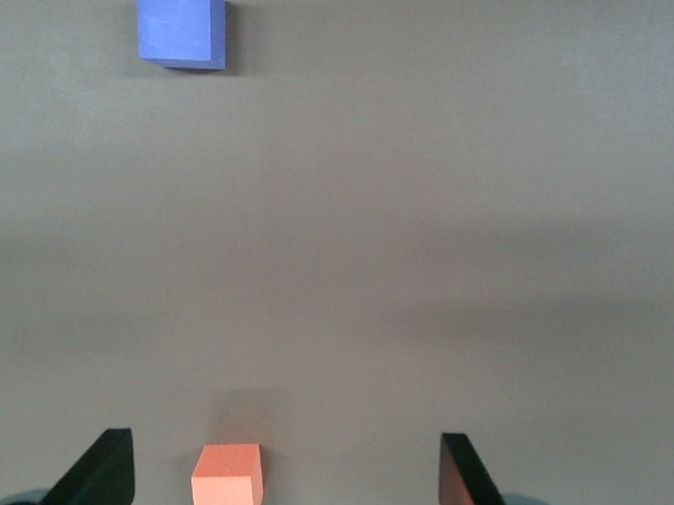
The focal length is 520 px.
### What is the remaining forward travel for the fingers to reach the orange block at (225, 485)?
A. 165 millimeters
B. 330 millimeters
B

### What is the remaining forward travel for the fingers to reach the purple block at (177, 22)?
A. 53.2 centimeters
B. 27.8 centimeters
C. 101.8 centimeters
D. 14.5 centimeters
B

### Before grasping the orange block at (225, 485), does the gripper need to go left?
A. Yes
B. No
A

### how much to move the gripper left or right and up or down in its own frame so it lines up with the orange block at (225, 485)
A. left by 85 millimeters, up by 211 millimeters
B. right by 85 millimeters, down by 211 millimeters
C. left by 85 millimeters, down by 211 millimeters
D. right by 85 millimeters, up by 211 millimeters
C

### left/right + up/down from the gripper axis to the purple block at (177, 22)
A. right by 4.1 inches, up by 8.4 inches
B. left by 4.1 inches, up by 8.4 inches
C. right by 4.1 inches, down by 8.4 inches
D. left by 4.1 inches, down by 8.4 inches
B

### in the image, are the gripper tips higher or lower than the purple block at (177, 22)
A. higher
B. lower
B

